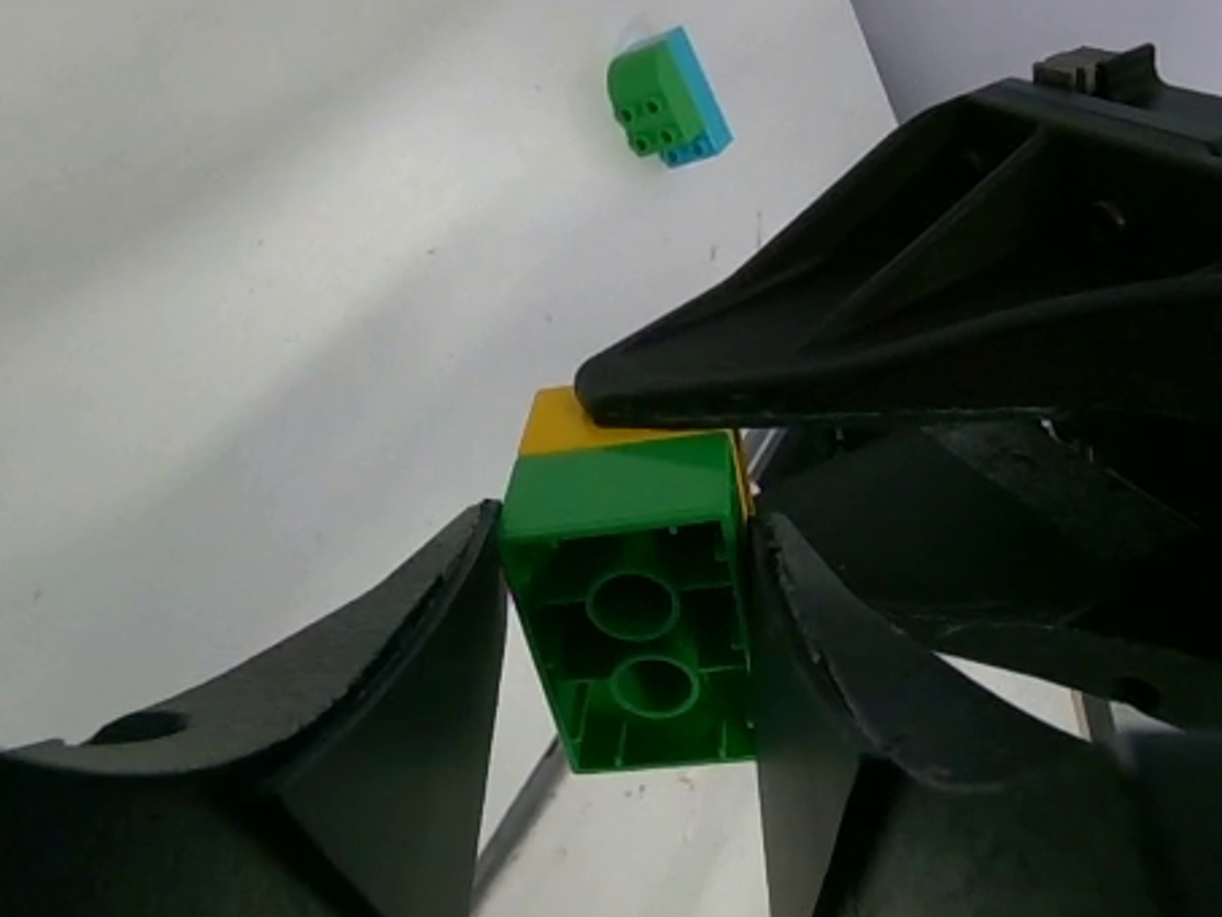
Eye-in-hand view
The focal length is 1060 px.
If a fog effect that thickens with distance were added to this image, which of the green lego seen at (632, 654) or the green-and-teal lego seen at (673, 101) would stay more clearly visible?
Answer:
the green lego
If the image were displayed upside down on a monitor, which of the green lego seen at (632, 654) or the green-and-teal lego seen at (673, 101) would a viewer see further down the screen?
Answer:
the green-and-teal lego
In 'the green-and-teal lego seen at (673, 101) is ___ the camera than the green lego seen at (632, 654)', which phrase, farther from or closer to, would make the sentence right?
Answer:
farther from
